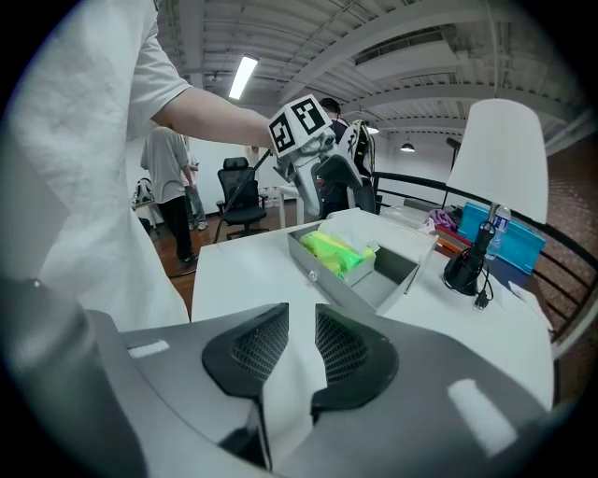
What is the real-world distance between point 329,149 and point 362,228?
0.570 ft

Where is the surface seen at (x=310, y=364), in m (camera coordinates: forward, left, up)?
(0.133, -0.012, -0.150)

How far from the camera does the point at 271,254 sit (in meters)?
0.34

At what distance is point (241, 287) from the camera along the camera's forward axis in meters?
0.24

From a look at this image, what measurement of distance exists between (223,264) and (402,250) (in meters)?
0.37

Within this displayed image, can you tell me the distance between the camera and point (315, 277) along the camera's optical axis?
0.772 ft

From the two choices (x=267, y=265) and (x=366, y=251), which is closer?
(x=366, y=251)

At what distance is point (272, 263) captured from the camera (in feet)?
1.01

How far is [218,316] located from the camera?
0.610ft

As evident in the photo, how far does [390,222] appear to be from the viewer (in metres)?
0.33

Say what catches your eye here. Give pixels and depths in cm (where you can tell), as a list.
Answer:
- container (396, 266): 22.8 cm
- person (172, 187)

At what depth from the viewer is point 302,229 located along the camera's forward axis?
33.6 centimetres

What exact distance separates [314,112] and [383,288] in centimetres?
31.3

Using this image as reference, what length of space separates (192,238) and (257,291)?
8.389ft

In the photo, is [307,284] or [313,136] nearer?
[313,136]

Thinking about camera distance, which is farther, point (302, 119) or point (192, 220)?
point (192, 220)

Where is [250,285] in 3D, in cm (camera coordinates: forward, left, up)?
(24.9, 9.2, -9.0)

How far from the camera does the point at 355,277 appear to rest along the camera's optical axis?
23.2cm
